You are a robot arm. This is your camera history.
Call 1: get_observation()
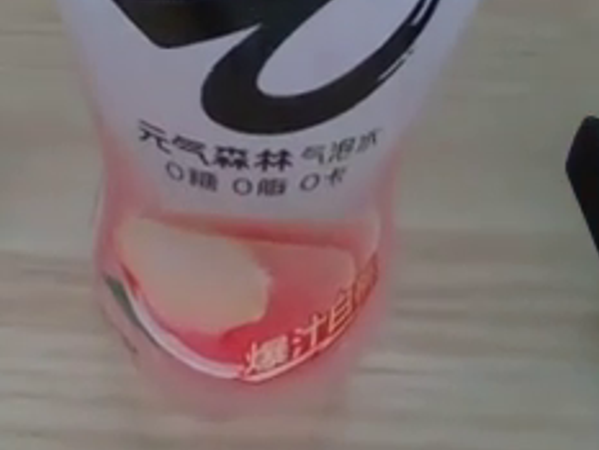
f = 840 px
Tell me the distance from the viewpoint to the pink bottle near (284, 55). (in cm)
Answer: Roughly 9.5 cm.
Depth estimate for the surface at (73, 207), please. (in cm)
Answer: Roughly 24.5 cm.
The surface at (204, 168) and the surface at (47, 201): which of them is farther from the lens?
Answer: The surface at (47, 201).
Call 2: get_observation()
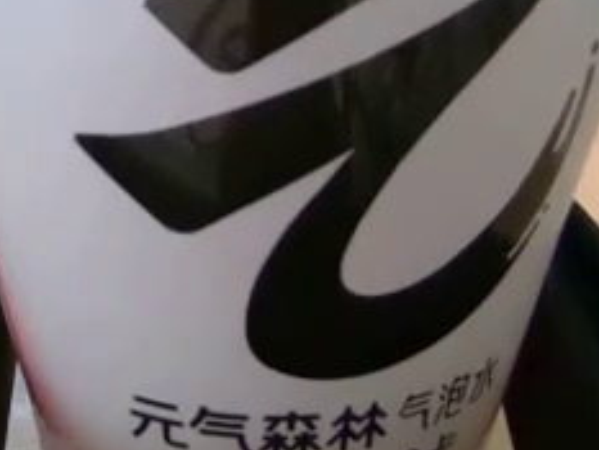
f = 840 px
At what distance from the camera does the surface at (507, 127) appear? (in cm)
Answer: Roughly 7.0 cm.
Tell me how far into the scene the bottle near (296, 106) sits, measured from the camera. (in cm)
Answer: Roughly 6.3 cm.
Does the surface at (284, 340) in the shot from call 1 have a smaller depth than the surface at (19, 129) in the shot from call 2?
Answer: No.
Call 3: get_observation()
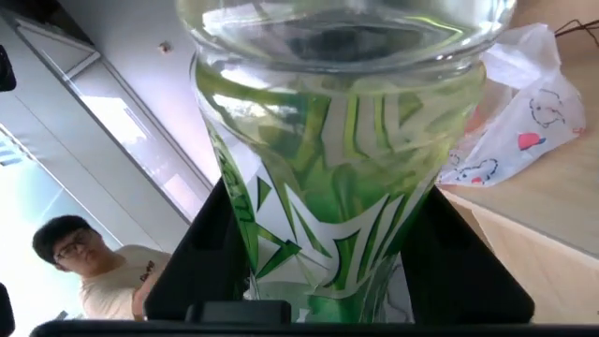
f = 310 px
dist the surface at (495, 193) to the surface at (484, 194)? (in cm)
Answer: Roughly 1.4 cm.
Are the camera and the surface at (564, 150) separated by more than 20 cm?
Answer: Yes.
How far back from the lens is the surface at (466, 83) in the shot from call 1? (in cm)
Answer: Roughly 28.9 cm.
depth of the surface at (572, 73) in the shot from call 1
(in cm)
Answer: Roughly 29.6 cm.
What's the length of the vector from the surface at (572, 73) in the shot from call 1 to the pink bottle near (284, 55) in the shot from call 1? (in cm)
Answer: Roughly 22.4 cm.
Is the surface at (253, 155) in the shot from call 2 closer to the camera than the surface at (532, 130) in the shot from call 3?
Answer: Yes.
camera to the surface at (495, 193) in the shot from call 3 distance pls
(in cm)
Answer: Roughly 42.6 cm.
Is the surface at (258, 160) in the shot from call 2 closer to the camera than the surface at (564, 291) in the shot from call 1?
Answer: Yes.
